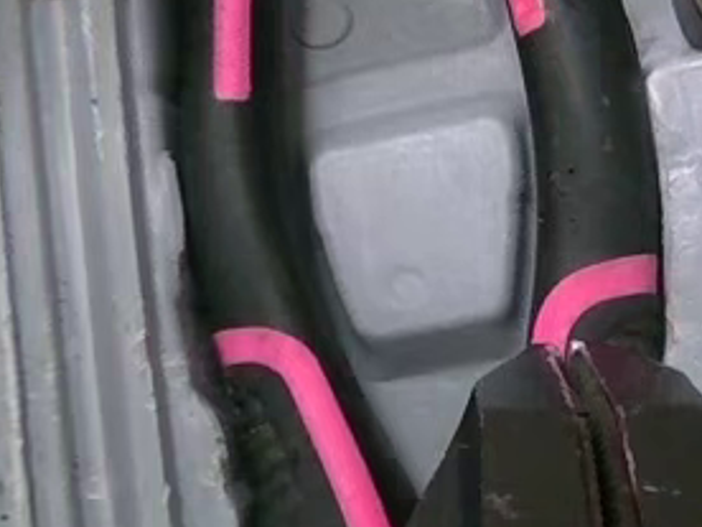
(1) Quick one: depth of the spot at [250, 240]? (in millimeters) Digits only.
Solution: 116
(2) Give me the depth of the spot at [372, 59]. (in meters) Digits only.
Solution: 0.122
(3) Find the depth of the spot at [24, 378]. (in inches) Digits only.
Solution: 4.6
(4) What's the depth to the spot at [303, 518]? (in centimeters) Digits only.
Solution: 10.7
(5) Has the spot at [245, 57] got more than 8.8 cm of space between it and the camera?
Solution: Yes.
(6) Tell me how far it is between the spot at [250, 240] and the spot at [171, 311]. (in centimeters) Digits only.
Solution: 1.2
